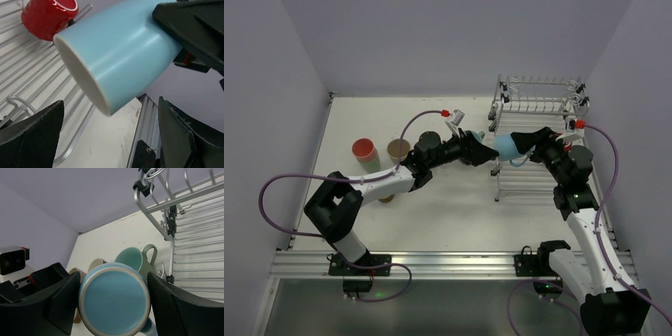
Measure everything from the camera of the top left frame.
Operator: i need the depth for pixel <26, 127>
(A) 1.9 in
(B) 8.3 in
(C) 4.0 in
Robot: C
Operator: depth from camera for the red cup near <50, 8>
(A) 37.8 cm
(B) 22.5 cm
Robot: A
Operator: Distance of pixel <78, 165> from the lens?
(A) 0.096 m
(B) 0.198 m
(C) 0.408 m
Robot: C
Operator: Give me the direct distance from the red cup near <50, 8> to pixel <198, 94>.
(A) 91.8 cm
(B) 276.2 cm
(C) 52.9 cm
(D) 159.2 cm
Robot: C
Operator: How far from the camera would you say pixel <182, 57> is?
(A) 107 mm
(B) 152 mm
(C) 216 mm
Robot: C
